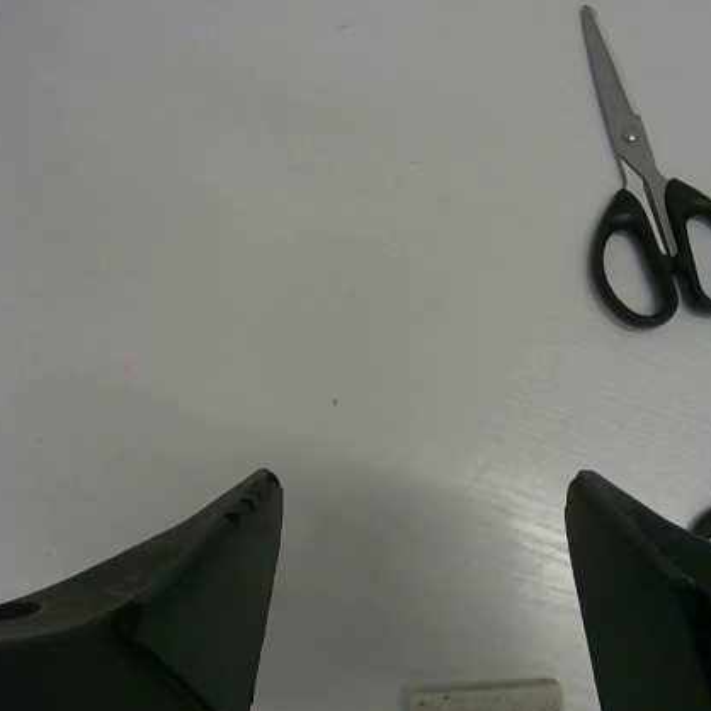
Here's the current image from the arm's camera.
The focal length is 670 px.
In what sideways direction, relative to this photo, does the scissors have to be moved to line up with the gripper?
left
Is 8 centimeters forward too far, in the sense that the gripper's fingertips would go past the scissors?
No.
